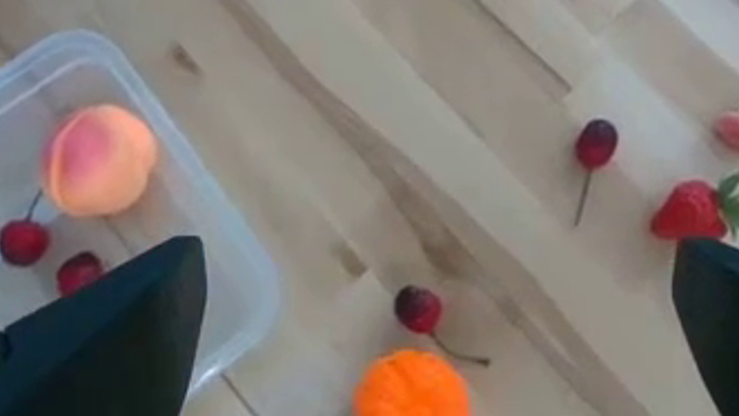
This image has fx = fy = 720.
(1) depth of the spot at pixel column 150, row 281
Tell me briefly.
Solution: Estimated at 9.0 cm.
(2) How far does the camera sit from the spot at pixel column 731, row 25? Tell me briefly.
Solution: Its depth is about 38.5 cm.
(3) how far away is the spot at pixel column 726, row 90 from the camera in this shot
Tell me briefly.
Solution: I'd say 37.8 cm.
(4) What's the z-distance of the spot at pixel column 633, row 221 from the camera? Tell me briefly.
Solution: It's 36.6 cm away.
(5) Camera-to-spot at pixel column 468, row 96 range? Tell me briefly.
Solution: That's 38.4 cm.
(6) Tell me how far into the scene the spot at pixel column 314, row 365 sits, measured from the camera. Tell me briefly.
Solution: Approximately 35.9 cm.
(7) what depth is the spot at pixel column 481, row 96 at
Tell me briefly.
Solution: Its depth is about 38.3 cm.
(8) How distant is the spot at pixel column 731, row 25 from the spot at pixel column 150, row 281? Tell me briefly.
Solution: I get 38.7 cm.
